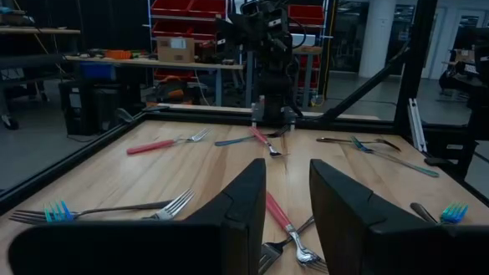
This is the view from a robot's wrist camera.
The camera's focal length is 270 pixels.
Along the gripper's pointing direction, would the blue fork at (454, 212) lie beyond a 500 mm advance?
No.
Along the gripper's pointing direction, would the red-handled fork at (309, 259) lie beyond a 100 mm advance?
Yes.
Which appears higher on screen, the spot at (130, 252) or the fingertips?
The fingertips.
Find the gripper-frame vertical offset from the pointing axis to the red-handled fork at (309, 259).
198 mm down.
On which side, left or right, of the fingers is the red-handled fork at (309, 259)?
Right.
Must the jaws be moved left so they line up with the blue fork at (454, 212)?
No.
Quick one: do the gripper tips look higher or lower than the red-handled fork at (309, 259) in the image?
Higher.
